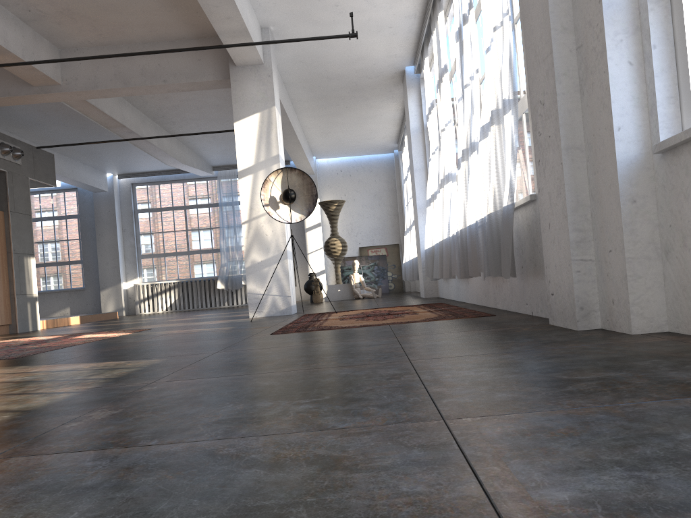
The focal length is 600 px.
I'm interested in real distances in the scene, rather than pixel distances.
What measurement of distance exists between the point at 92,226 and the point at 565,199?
16.5 m

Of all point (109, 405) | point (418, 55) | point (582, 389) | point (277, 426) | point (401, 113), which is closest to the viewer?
point (277, 426)

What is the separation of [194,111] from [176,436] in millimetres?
11167

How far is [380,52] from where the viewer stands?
372 inches

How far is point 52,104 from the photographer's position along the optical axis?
10.6 m

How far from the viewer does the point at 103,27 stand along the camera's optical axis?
783 centimetres

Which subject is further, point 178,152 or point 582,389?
point 178,152

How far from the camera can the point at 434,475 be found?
105 centimetres

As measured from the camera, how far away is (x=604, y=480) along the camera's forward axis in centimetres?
96

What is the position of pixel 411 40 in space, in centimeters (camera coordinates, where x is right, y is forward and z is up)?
(62, 909, 353)

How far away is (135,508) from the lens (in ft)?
3.31

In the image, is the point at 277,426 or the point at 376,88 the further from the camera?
the point at 376,88

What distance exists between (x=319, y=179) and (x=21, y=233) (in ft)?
27.8

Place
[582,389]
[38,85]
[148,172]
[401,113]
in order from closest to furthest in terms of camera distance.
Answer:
[582,389]
[38,85]
[401,113]
[148,172]

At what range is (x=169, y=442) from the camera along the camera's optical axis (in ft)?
4.79

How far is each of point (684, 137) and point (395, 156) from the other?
1460cm

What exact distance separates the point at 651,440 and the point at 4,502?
1.22 m

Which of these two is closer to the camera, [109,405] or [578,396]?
[578,396]

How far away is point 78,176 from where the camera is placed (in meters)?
14.9

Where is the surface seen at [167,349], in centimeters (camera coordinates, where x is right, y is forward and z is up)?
(-143, 421, -54)

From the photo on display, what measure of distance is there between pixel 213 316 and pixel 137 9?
4736 mm

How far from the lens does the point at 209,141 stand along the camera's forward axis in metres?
14.0

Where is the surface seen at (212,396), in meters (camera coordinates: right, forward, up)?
(-0.55, 2.06, -0.43)
